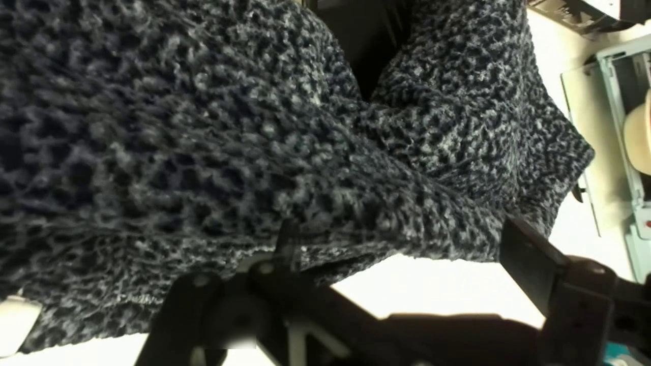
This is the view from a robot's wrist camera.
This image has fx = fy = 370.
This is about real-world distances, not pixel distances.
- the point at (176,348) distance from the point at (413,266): 38.3 centimeters
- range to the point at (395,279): 42.4 centimeters
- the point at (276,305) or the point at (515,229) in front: The point at (276,305)
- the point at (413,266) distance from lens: 43.7 centimeters
